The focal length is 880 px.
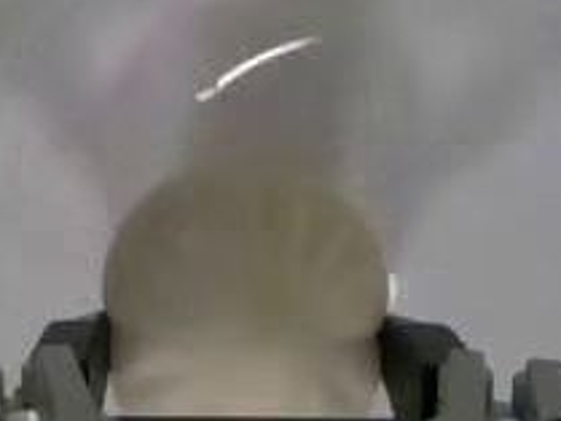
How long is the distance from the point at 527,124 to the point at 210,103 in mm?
102

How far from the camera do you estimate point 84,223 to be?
10.80 inches

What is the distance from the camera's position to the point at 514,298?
11.75 inches

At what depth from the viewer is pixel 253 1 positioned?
0.866 ft

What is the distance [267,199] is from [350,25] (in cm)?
7.1

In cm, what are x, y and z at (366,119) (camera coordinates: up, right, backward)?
(3.0, 2.7, -28.2)

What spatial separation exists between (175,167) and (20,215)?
5.0cm

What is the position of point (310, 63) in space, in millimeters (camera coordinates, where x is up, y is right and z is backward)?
(47, 9, -275)

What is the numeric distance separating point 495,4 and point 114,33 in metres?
0.118

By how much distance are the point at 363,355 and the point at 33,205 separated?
11.0 centimetres

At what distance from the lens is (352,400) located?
0.232m

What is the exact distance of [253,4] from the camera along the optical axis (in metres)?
0.264

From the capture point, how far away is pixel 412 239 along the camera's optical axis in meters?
0.292

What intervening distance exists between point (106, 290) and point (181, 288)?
21mm

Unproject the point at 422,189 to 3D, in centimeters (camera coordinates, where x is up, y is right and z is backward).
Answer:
(0.8, 4.5, -28.9)

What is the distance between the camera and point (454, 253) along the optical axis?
29.4 centimetres

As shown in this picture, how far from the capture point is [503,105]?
286mm

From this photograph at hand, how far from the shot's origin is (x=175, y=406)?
0.226 meters
